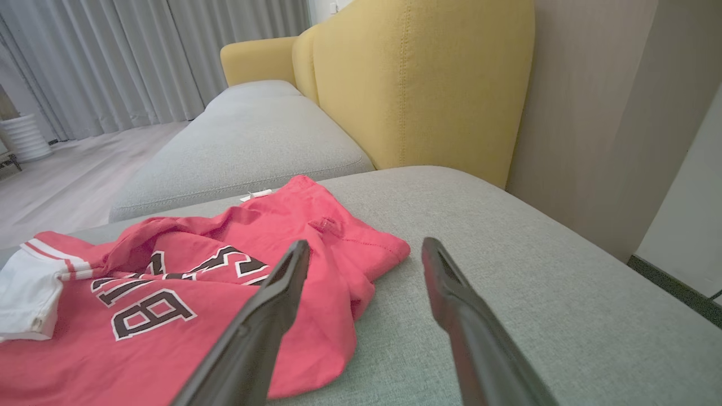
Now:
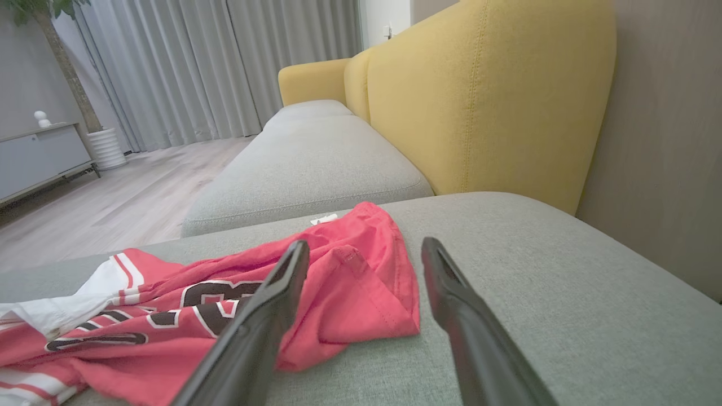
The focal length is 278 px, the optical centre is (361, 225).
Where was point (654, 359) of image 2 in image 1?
[536, 297]
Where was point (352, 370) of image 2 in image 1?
hidden
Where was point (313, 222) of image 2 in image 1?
[246, 197]
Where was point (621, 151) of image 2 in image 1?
[540, 125]
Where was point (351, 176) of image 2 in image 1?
[291, 155]
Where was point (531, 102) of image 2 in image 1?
[457, 79]
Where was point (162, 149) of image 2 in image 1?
[93, 137]
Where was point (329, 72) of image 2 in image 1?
[275, 50]
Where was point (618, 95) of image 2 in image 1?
[537, 71]
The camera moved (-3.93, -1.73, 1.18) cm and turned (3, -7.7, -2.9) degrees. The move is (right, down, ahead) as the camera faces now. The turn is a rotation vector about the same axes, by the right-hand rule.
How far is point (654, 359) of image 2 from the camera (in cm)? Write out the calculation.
In image 1: (536, 297)
Lens distortion: too large to triangulate
Depth by eye ≈ 17.5 cm
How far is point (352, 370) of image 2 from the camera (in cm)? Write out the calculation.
In image 1: hidden, so can't triangulate
Depth by eye ≈ 18.6 cm
